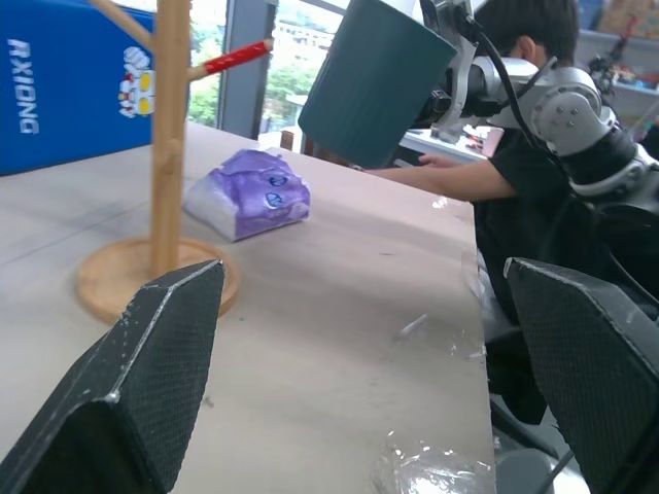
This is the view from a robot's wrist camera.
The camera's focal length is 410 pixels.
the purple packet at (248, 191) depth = 41.9 cm.
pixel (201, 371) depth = 8.3 cm.
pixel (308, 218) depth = 50.2 cm.
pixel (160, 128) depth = 25.3 cm.
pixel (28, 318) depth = 26.2 cm.
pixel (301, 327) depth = 31.8 cm.
